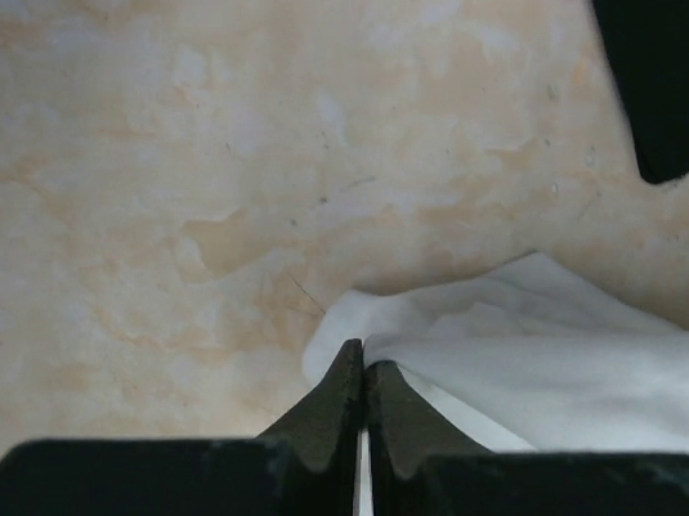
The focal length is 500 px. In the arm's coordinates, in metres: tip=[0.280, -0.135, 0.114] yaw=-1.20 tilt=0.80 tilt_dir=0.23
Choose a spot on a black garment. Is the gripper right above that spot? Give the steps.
Black garment: at (687, 41)
Going straight down, the gripper lands at: (340, 313)
Gap right in the picture ≈ 0.173 m
Gap up in the picture ≈ 0.132 m
Picture right, in the arm's axes = (cos(yaw), sin(yaw)) = (cos(-1.20), sin(-1.20)) = (0.362, -0.932)
Picture up, in the arm's axes = (-sin(yaw), cos(yaw)) = (0.932, 0.362)
Move = gap right × picture right + gap up × picture up = 0.173 × (0.362, -0.932) + 0.132 × (0.932, 0.362) = (0.186, -0.113) m
Goal = tip + move = (0.280, -0.135) + (0.186, -0.113) = (0.466, -0.248) m
Length of the move = √(0.186² + (-0.113)²) = 0.218 m
Lined up (within 0.02 m)? 0.218 ≥ 0.02, so no
